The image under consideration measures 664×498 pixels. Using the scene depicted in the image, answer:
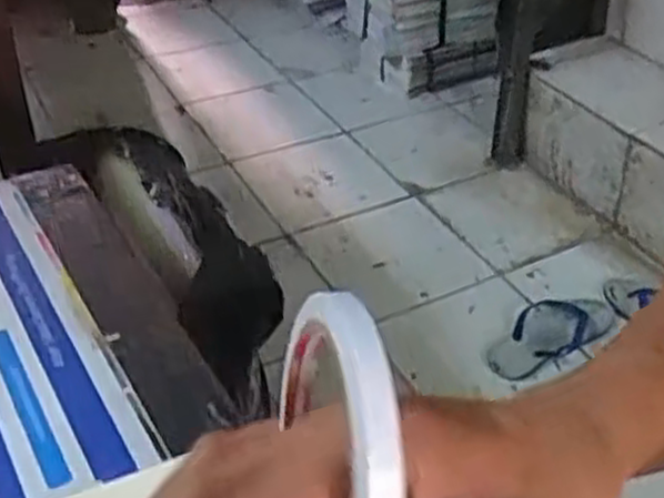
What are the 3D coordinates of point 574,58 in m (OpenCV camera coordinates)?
(0.547, -0.430, 1.819)

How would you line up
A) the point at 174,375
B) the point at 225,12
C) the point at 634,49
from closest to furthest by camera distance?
the point at 174,375, the point at 634,49, the point at 225,12

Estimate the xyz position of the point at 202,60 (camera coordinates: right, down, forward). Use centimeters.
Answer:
(-35.4, -51.9, 227.6)

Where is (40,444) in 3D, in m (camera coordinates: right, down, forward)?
(-0.112, 0.075, 0.337)

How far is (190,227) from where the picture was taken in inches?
31.65

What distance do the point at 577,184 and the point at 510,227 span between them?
0.22 meters

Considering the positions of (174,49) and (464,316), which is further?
(174,49)

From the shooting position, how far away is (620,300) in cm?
152.8

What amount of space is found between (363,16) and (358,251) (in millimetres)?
793

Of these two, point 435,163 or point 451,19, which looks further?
point 451,19

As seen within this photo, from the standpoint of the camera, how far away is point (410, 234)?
1.70 m

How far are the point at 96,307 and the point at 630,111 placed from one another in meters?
1.47

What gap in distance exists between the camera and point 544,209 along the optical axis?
1.79 m

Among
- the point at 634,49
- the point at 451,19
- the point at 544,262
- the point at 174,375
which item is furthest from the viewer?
the point at 451,19

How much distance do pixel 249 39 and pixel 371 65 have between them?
1.394 feet

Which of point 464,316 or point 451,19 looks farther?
point 451,19

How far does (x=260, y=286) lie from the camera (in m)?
0.78

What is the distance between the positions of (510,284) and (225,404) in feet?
4.21

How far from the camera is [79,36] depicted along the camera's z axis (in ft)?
7.26

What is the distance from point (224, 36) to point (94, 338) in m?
2.18

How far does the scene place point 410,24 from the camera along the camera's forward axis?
80.64 inches

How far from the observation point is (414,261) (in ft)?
5.33

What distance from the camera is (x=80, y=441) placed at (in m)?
0.34
